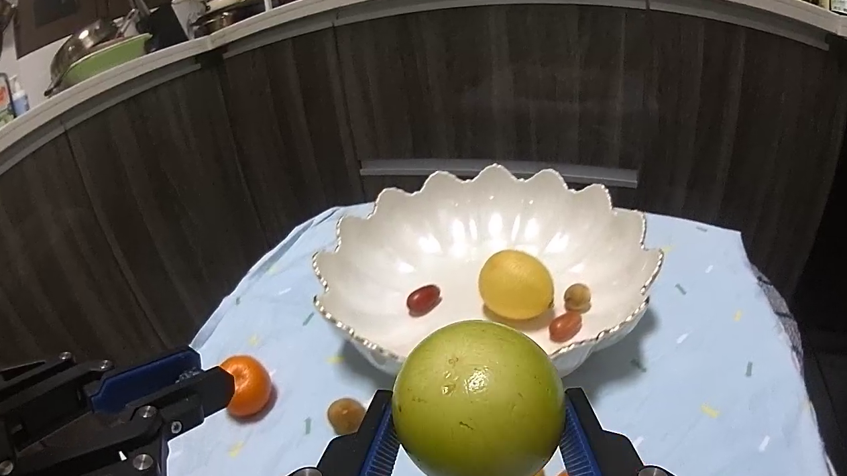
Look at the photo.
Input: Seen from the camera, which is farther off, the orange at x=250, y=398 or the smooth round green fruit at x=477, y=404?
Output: The orange, I'd say.
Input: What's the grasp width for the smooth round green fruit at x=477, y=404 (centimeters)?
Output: Roughly 4.4 centimeters.
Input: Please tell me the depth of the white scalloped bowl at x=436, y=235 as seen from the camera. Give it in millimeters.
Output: It's 430 millimeters away.
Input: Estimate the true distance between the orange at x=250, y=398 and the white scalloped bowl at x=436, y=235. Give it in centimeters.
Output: Straight line: 24.8 centimeters.
